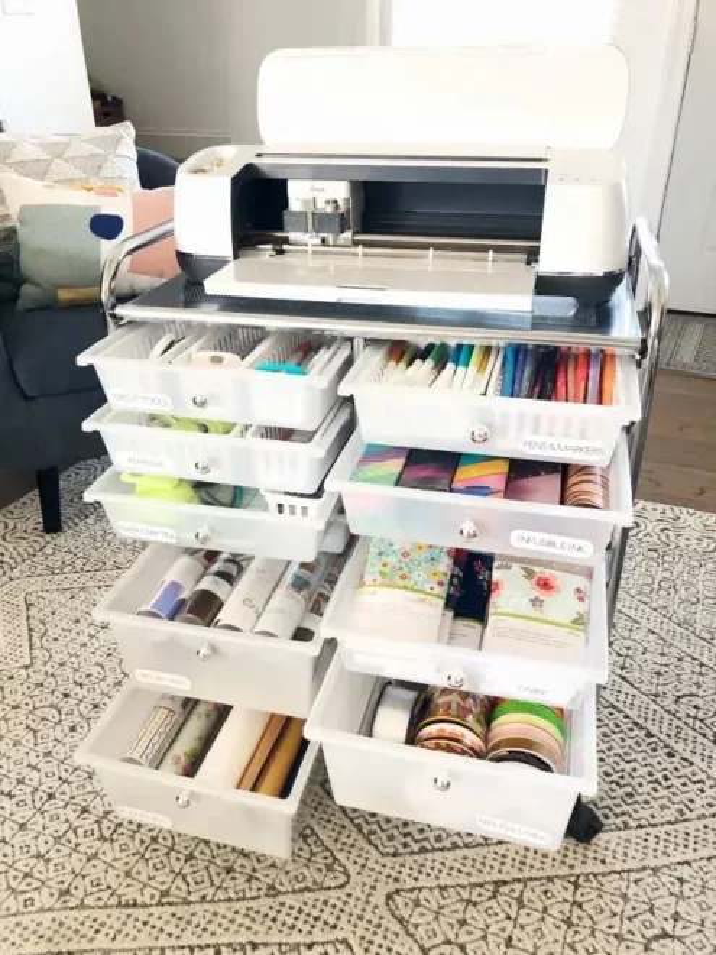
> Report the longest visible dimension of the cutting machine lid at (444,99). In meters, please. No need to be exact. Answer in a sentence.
In the real world, the longest dimension of the cutting machine lid at (444,99) is about 0.4 meters.
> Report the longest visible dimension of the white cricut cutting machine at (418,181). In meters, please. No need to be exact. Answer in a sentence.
In the real world, the longest dimension of the white cricut cutting machine at (418,181) is about 0.5 meters.
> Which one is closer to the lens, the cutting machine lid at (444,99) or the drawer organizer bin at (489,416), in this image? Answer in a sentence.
Of the cutting machine lid at (444,99) and the drawer organizer bin at (489,416), the camera is closer to the drawer organizer bin.
